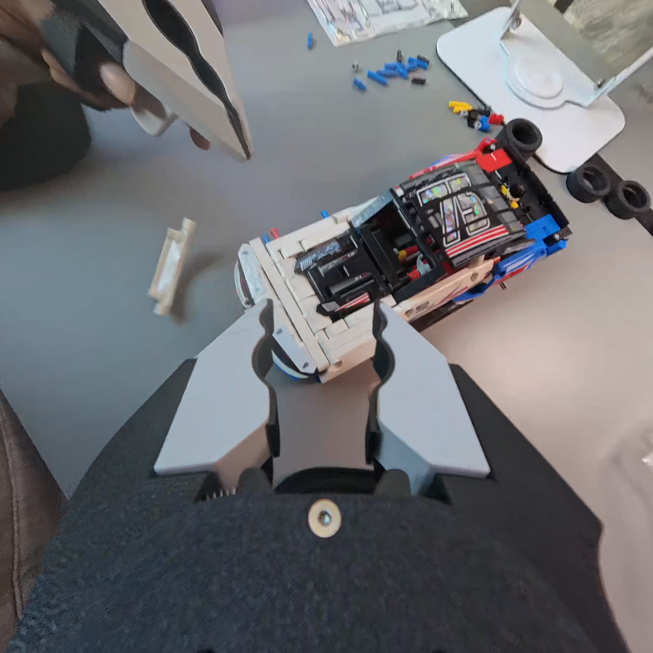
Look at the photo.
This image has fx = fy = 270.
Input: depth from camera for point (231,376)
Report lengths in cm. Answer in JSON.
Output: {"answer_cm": 8.6}
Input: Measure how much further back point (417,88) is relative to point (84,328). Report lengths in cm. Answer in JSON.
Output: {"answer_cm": 11.0}
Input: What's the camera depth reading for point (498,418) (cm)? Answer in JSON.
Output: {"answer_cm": 7.3}
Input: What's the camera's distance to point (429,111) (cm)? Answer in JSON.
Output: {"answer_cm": 30.6}
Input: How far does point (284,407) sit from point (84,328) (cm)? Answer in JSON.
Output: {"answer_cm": 15.9}
